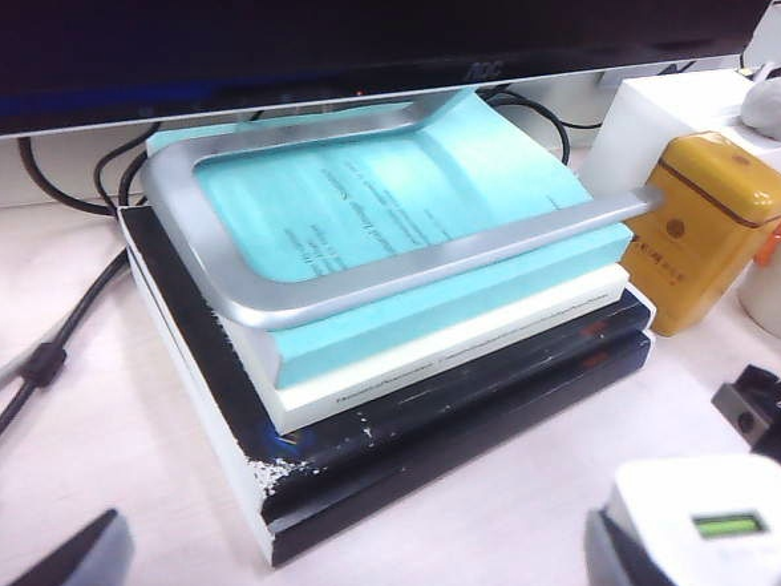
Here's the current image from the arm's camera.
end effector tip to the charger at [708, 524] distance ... 5.8 cm
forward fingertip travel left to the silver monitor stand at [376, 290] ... 18.9 cm
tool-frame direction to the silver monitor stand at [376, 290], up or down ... down
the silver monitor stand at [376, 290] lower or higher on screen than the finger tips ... higher
